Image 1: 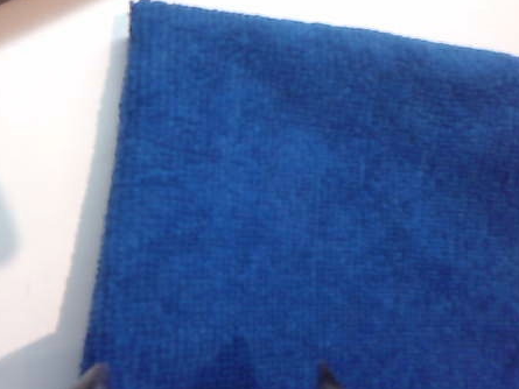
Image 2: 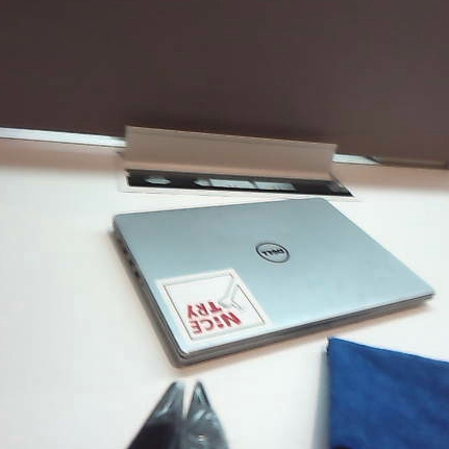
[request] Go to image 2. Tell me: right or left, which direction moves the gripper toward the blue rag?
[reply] right
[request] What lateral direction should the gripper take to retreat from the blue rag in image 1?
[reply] left
